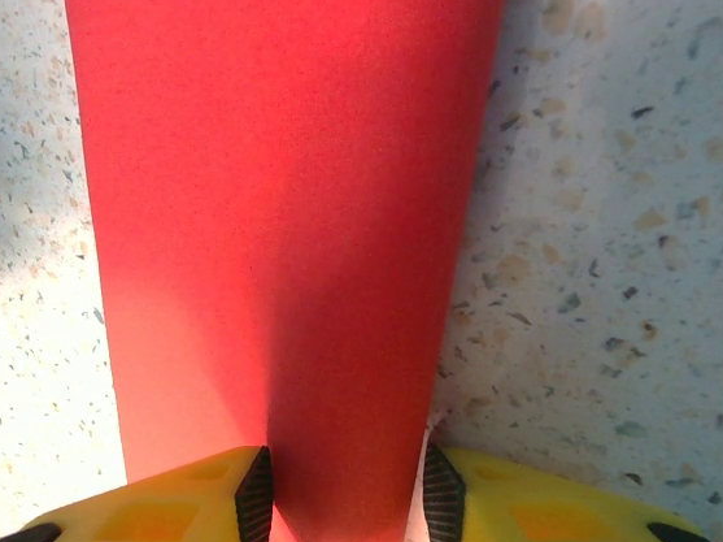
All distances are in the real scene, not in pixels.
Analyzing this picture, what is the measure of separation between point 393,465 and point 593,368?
3.7cm

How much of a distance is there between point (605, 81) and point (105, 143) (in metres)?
0.091

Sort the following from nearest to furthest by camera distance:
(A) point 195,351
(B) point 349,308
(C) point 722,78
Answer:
(C) point 722,78 → (B) point 349,308 → (A) point 195,351

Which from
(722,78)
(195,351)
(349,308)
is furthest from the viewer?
(195,351)

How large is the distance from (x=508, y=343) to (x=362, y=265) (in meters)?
0.026

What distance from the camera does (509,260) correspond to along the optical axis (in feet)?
0.246

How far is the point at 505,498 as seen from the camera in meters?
0.069

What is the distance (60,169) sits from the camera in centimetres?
11.9

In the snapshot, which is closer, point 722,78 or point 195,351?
point 722,78

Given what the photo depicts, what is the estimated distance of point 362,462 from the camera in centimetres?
8.7

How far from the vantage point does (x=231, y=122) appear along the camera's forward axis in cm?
8.2

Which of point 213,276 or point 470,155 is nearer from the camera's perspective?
point 470,155

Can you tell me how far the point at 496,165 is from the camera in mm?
72

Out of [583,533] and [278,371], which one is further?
[278,371]

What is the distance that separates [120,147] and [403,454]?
0.264 feet

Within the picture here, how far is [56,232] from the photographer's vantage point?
12.8 cm

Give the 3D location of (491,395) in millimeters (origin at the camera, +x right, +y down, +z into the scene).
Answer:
(21, 20, 83)

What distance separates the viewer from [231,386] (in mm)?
101

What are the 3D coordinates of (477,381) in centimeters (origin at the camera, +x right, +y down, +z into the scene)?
(1.9, 1.8, 8.3)

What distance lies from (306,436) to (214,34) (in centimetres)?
6.8

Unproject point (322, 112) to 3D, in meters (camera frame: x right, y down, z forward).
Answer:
(-0.005, -0.022, 0.071)

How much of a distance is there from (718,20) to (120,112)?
95 millimetres

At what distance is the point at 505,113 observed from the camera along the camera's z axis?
0.069 metres
